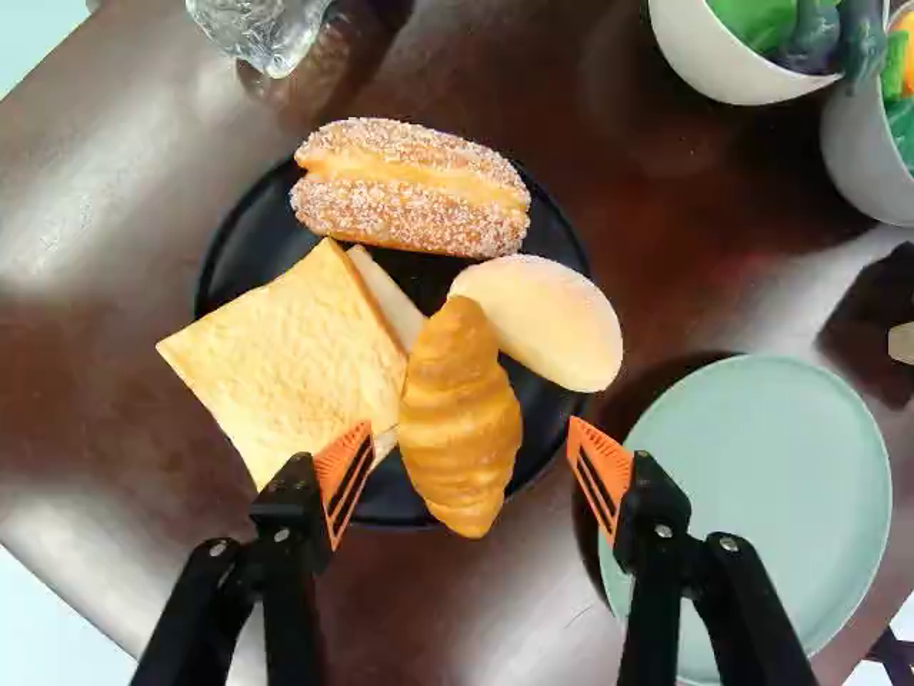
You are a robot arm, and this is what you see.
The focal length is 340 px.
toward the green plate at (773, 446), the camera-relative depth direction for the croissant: farther
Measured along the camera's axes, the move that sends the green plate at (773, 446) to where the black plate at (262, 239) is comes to 368 millimeters to the left, 144 millimeters up and 50 millimeters back.
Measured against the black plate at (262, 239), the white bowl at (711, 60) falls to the right in the image.
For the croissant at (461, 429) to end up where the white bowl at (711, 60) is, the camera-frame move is 160 millimeters to the right, 226 millimeters up and 48 millimeters forward.
